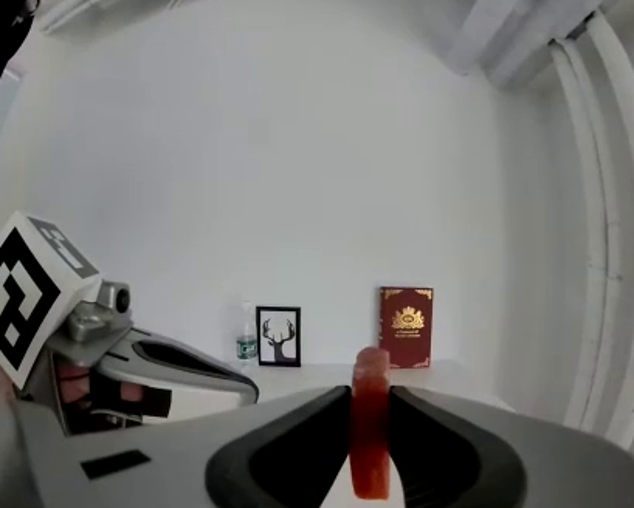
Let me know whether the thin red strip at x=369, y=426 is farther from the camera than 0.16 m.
Nope.
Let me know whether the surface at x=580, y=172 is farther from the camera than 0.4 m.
Yep.
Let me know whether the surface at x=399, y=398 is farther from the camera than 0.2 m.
Nope.
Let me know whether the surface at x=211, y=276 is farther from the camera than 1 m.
Nope.
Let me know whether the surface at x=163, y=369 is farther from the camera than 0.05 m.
Yep.
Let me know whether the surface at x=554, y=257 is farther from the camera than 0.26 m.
Yep.
